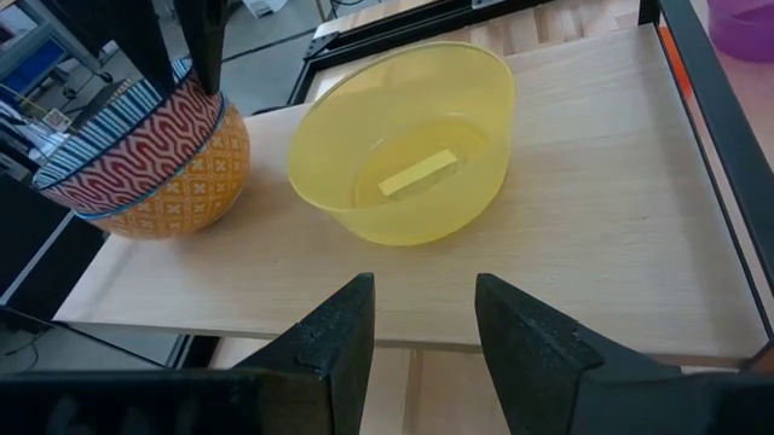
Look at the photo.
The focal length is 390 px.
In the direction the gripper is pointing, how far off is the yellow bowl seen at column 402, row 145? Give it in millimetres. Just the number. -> 149
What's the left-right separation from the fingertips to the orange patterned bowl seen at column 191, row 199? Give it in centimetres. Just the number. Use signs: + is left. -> +12.9
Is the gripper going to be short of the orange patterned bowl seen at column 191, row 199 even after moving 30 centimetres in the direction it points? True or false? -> false
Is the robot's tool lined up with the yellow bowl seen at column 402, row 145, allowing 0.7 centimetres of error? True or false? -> false
